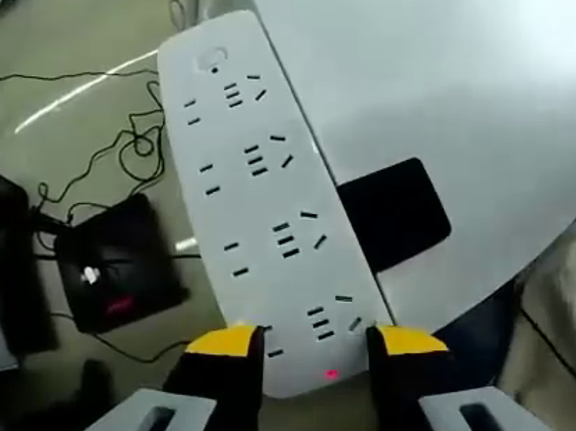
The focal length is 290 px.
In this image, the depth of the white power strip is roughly 13.1cm.
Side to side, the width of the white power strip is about 7.2cm.
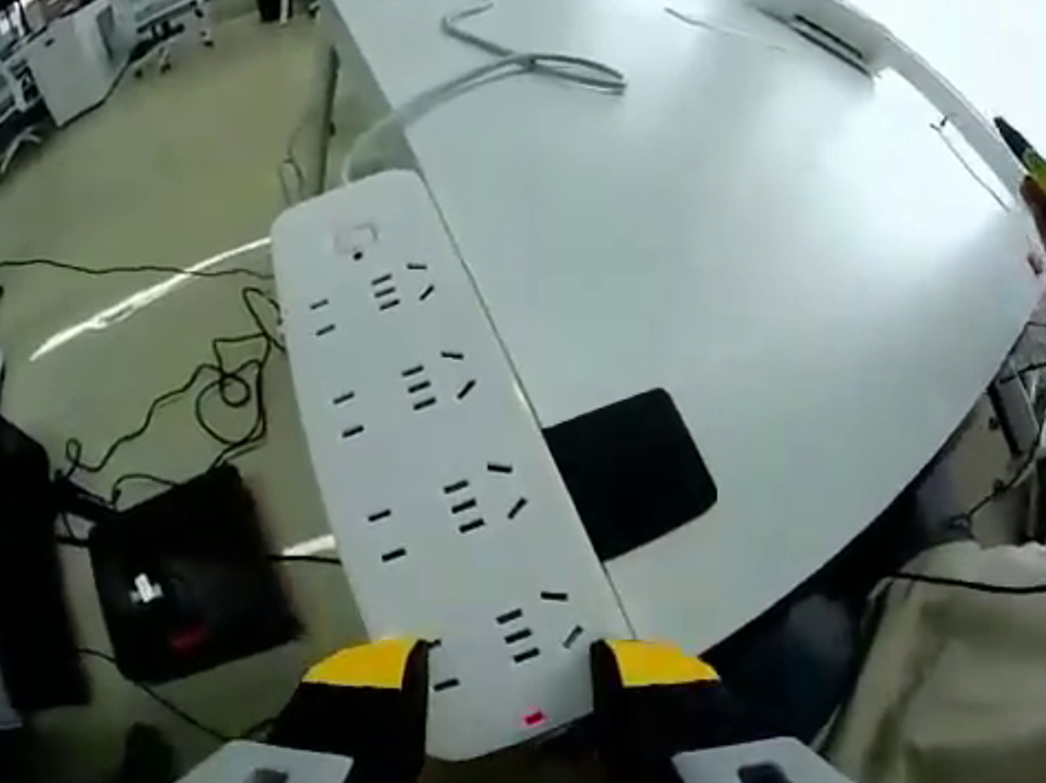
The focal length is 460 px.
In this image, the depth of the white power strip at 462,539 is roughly 13.3cm.
